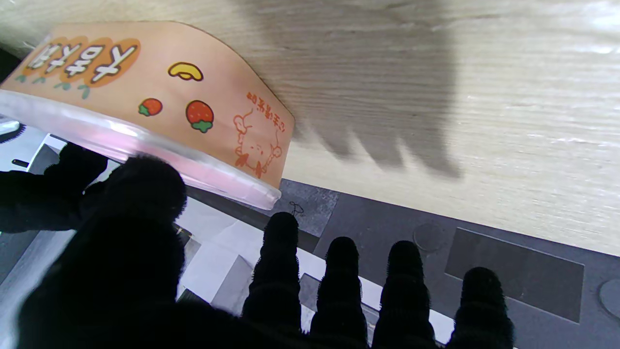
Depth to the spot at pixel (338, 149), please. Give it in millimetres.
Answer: Around 196 mm.
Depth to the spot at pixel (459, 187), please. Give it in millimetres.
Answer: It's roughly 194 mm from the lens.
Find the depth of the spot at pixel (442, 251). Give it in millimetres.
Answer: Depth: 310 mm.
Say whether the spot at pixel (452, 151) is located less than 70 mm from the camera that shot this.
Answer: nope
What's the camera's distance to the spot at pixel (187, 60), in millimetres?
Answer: Its depth is about 104 mm.
